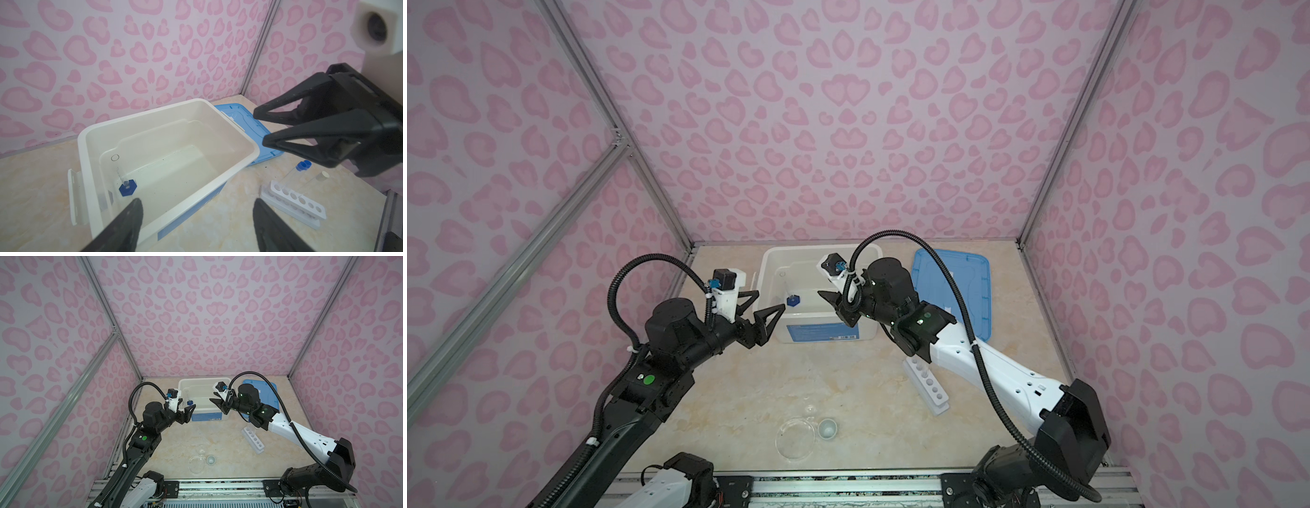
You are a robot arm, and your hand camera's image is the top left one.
Input: How far off is the white plastic bin near column 139, row 116 from whoever took this picture in mm?
Output: 340 millimetres
Input: How far across, left or right, is the white six-hole rack near column 294, row 198 from the jaws in mm?
Output: Right 275 millimetres
Input: Would the hand remain short of the white six-hole rack near column 294, row 198 following a 400 millimetres forward move along its axis? Answer yes or no.
Output: No
